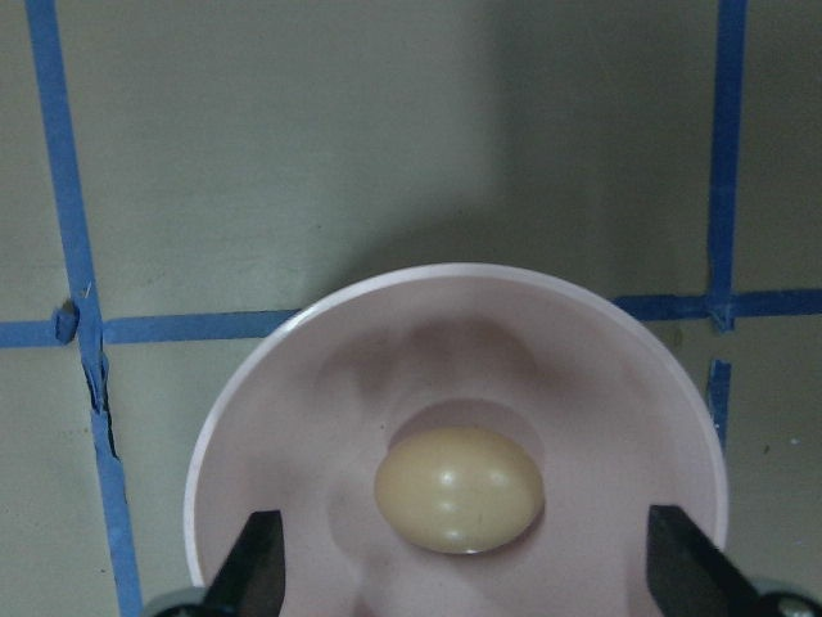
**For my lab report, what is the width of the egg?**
2.3 in.

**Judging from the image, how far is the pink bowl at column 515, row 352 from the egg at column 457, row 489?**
2.1 in.

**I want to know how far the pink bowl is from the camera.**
8.4 in.

